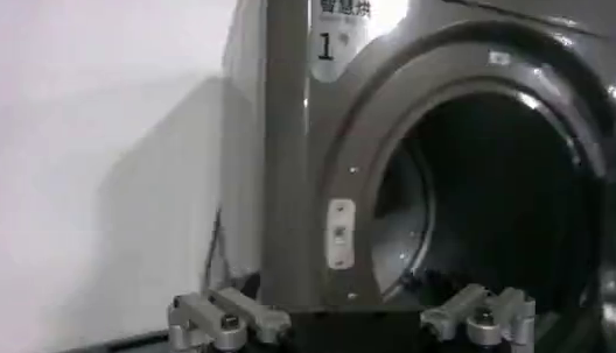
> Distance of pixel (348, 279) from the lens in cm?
46.7cm
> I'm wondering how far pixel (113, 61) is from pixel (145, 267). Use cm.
54.7cm
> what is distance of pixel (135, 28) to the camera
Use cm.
106.5cm
